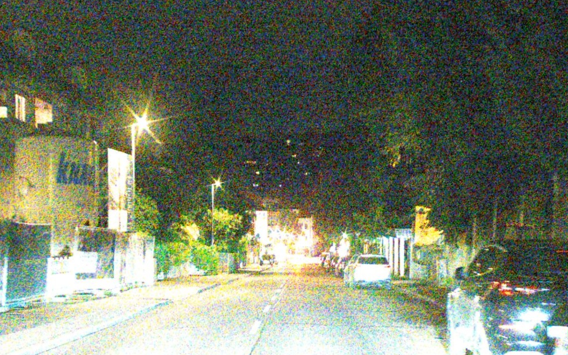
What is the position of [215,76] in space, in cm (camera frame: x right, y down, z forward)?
(-529, -741, 7460)

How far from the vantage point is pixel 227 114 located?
73728mm

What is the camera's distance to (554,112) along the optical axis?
19685mm

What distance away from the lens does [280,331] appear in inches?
684

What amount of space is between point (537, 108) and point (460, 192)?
56.4 feet

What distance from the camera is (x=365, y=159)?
7159cm

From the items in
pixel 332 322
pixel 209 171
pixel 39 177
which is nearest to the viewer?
pixel 332 322

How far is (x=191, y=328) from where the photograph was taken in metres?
18.7

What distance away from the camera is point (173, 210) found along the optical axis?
189 feet

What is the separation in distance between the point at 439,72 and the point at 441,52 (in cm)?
51

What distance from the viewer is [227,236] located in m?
69.4

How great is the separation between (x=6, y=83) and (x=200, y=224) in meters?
31.0

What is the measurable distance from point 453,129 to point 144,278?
18562mm

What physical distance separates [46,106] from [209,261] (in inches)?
800

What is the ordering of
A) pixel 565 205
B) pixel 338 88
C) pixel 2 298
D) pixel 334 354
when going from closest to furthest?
pixel 334 354 → pixel 2 298 → pixel 565 205 → pixel 338 88

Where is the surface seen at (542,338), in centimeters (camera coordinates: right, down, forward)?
(275, 164, 995)

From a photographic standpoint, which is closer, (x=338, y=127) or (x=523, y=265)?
(x=523, y=265)

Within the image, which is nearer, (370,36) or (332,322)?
(332,322)

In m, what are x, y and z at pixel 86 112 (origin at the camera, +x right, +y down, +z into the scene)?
(-11.02, -3.44, 54.04)

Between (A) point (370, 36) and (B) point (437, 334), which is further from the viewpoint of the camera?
(A) point (370, 36)

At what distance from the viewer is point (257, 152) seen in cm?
7375

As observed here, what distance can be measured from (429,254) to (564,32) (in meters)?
33.0

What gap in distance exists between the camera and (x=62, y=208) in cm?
2944
